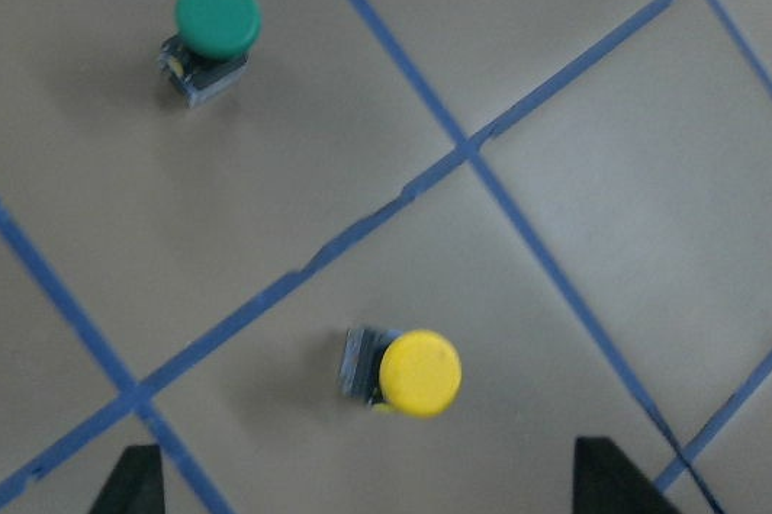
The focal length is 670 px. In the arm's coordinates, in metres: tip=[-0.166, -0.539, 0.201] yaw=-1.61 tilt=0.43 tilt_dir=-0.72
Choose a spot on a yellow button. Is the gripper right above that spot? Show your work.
Yellow button: at (421, 369)
Spot straight below the gripper: (235, 411)
Error right in the picture: about 0.070 m
Error up in the picture: about 0.020 m
Picture right, in the arm's axes = (cos(yaw), sin(yaw)) = (cos(-1.61), sin(-1.61)) = (-0.039, -0.999)
Picture up, in the arm's axes = (-sin(yaw), cos(yaw)) = (0.999, -0.039)
Move = error right * picture right + error up * picture up = 0.070 * (-0.039, -0.999) + 0.020 * (0.999, -0.039) = (0.017, -0.071) m
Goal = tip + move = (-0.166, -0.539) + (0.017, -0.071) = (-0.149, -0.610) m
Distance to move = sqrt(0.017^2 + (-0.071)^2) = 0.073 m
Lined up (within 0.02 m)? 0.073 >= 0.02, so no
